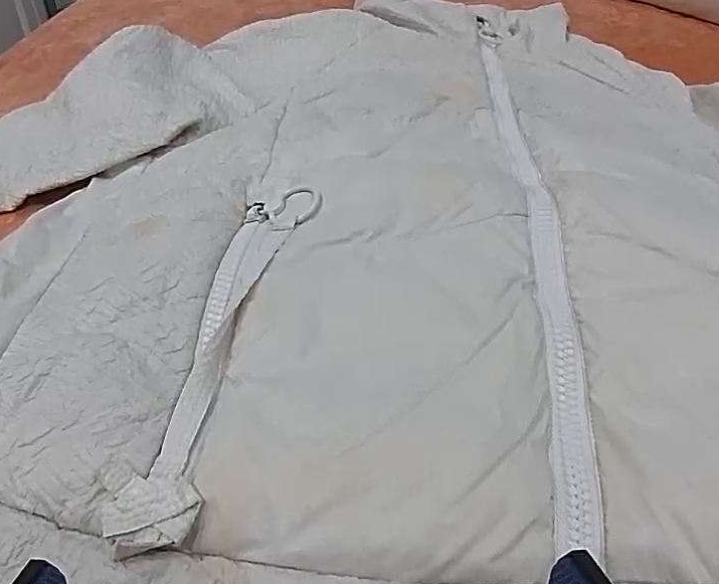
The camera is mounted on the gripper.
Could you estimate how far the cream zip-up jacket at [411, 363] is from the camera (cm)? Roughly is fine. 25
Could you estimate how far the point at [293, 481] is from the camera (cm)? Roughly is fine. 21
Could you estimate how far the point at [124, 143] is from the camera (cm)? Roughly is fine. 43
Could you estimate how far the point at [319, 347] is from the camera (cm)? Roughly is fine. 26
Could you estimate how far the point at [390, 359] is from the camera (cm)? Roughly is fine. 25
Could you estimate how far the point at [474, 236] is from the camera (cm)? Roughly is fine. 31
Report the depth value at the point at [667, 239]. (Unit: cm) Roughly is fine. 30
